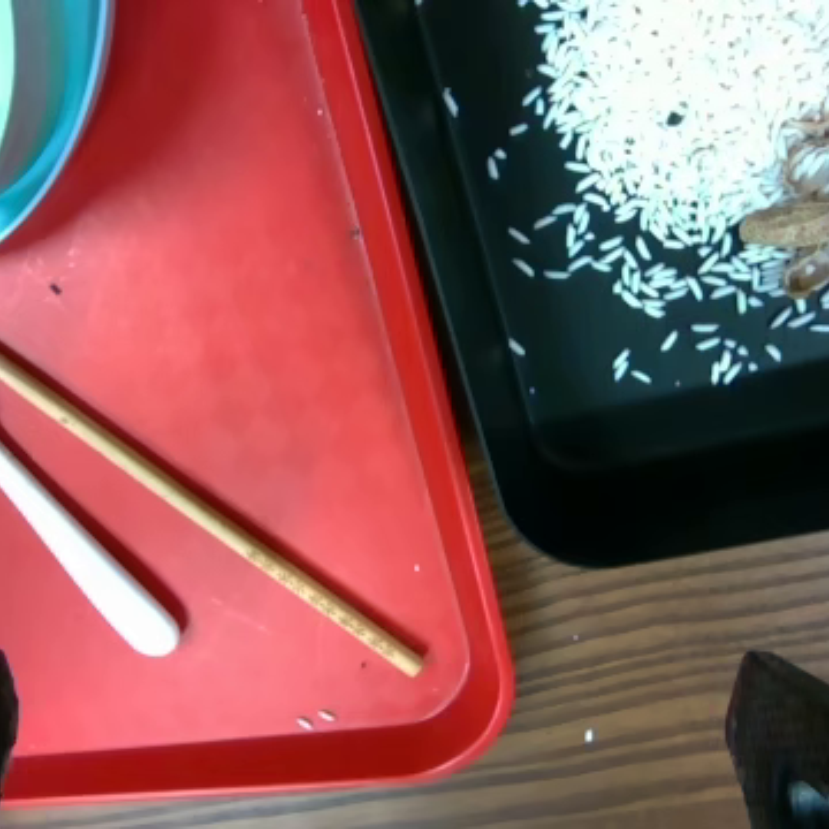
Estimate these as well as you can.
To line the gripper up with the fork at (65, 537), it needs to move four inches to the left.
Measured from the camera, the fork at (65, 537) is ten inches away.
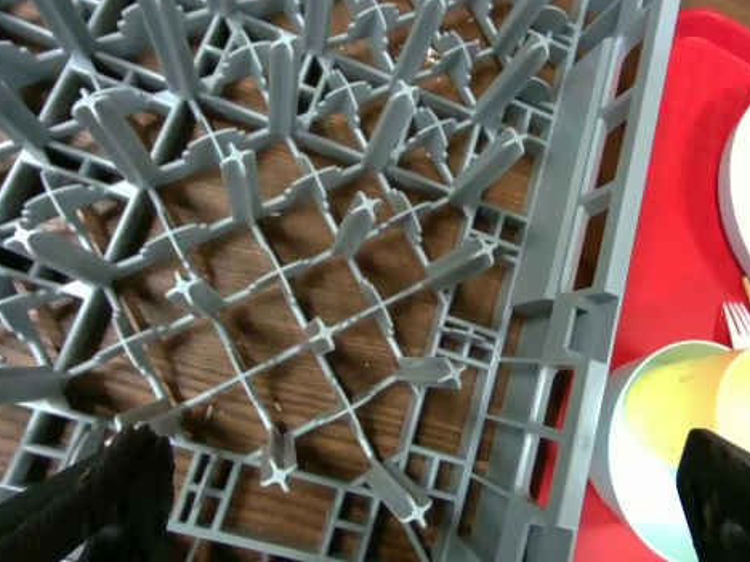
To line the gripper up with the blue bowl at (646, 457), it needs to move five inches to the right.
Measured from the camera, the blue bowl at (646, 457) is eleven inches away.
